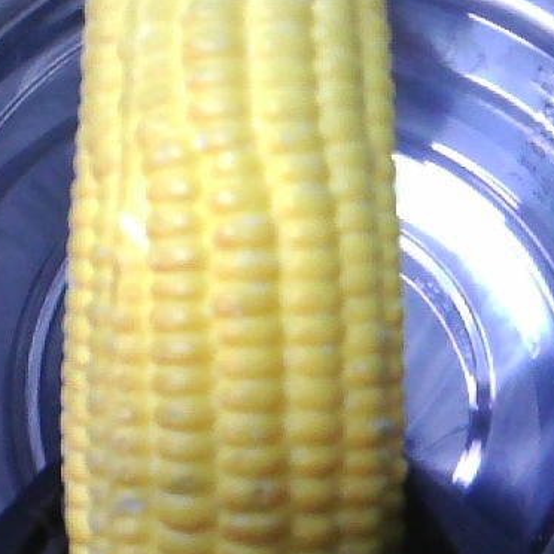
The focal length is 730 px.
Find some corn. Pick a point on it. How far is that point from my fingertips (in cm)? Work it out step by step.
Where the fingertips would meet: pixel (232, 514), depth: about 11.7 cm
Corn: pixel (230, 420), depth: about 8.0 cm
Forward = object depth - fingertip depth = 8.0 - 11.7 = -3.7 cm
Right of the fingertips: about -0.1 cm
Down from the fingertips: about -2.0 cm
Distance = sqrt(forward^2 + right^2 + down^2) = sqrt((-3.7)^2 + (-0.1)^2 + (-2.0)^2) = 4.2 cm
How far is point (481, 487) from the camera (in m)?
0.237
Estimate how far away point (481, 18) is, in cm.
18.8
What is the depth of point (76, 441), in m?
0.090
